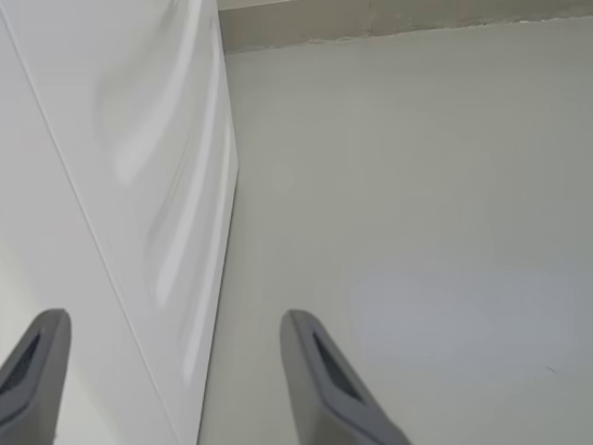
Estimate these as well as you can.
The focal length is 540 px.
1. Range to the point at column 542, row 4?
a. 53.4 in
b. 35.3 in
b
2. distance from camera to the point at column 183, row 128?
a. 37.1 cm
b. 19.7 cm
a
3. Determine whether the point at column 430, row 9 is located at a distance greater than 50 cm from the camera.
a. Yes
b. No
a
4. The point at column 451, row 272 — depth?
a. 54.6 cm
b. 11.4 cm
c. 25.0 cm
a
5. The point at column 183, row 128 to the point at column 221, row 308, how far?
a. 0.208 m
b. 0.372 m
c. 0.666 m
a
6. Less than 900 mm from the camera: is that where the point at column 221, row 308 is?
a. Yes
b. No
a
